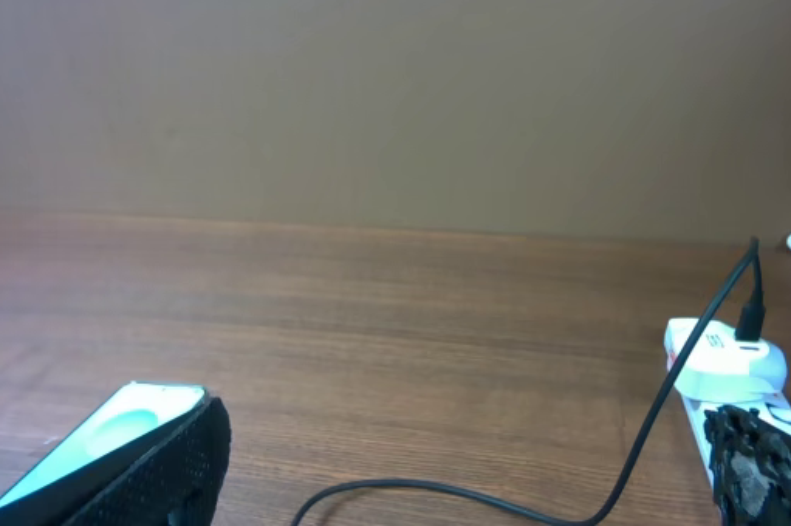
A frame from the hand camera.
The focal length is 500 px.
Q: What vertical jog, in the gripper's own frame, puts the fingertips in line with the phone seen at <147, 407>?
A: down: 6.9 in
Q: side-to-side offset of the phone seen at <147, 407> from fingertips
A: left: 9.0 in
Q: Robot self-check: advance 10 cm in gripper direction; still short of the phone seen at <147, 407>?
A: yes
